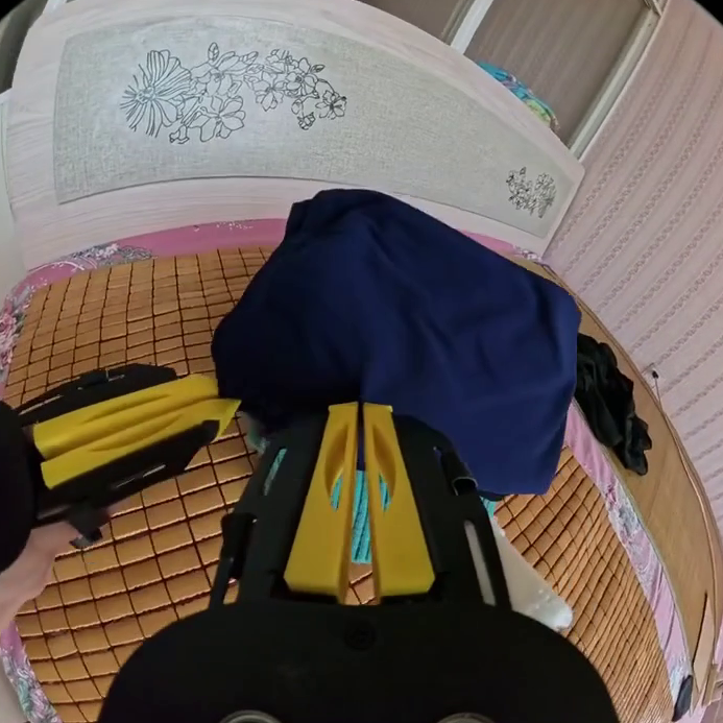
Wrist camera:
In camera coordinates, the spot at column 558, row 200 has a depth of 114.5 cm.
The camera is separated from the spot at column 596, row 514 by 38.1 cm.
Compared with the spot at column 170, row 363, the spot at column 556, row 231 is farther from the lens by 100.1 cm.
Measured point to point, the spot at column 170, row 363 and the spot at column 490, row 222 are 115.7 cm apart.
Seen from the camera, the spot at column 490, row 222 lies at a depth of 102.9 cm.
